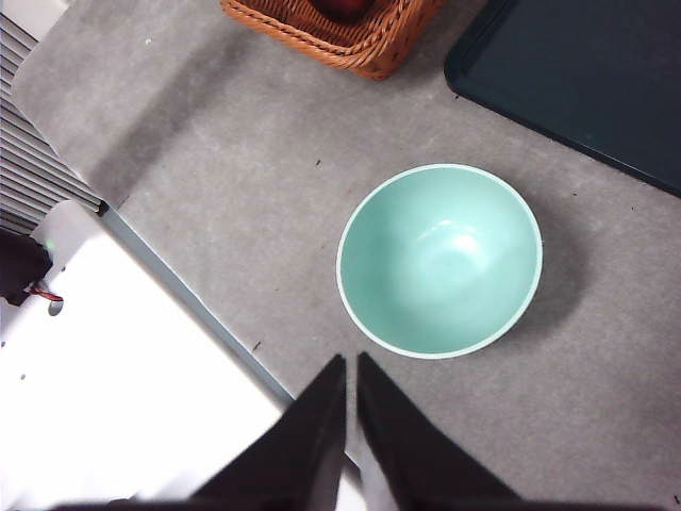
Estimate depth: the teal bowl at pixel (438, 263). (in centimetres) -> Relative to the camera, the teal bowl at pixel (438, 263) sits at a depth of 33 centimetres.
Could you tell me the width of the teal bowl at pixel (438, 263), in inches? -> The true width of the teal bowl at pixel (438, 263) is 5 inches.
